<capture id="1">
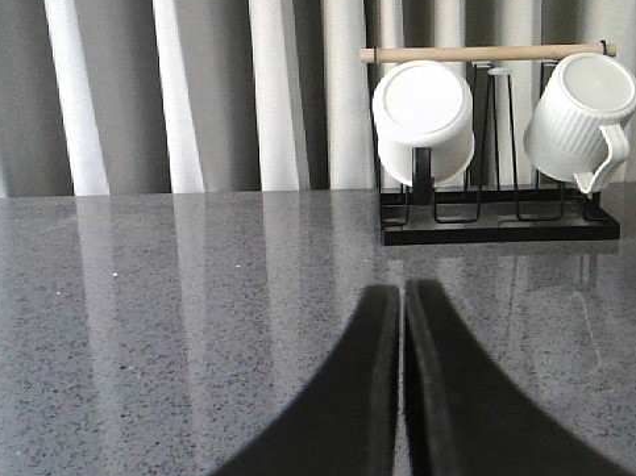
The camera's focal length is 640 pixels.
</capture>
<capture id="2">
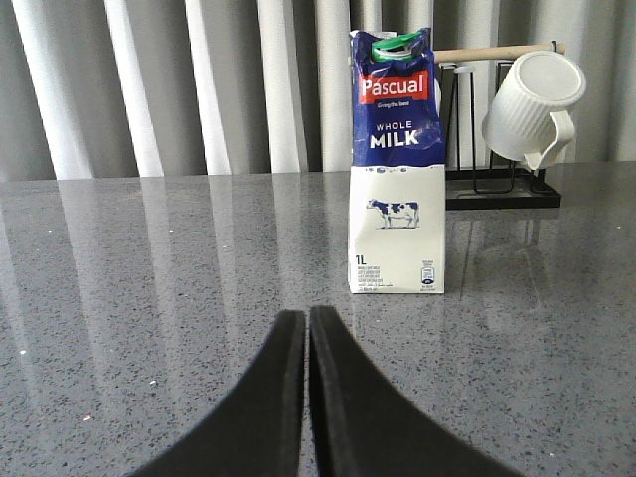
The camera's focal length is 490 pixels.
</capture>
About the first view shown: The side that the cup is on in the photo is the right.
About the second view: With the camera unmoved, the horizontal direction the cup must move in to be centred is left.
